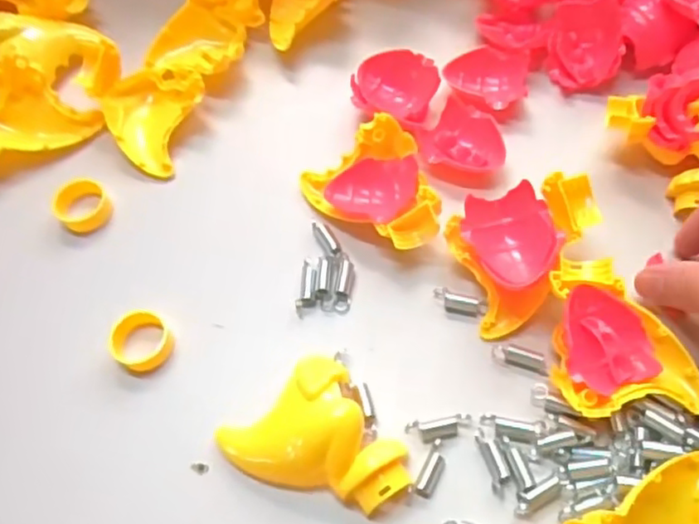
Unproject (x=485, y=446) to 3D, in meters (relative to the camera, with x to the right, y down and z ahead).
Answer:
(0.056, 0.076, 0.267)

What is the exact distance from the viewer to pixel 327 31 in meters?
0.391

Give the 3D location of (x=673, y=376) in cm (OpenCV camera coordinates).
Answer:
(13.5, 4.8, 26.5)

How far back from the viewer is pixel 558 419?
265 millimetres

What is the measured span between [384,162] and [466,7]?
130 millimetres

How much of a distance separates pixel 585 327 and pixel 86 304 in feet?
0.761

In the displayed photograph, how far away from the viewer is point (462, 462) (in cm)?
26.9

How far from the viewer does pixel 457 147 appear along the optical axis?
1.106 feet

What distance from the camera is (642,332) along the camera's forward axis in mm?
269

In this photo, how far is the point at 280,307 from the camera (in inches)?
12.16

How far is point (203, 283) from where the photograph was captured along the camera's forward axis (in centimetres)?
32.0

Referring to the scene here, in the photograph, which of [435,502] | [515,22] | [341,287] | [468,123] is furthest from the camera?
[515,22]

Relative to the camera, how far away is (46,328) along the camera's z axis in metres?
0.320

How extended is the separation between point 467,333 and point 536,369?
0.112 feet

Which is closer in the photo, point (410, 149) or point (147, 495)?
point (147, 495)

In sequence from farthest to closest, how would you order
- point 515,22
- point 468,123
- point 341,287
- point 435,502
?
point 515,22 > point 468,123 > point 341,287 > point 435,502

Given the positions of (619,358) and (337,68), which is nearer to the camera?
(619,358)

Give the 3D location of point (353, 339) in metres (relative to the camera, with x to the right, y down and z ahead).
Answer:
(0.002, 0.035, 0.298)

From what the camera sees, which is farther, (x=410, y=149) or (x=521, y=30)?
(x=521, y=30)

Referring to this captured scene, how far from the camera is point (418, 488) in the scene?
262 mm

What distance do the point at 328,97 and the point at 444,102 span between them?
6.5 centimetres

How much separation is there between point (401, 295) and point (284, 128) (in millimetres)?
118

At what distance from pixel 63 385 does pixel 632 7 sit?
0.344 metres
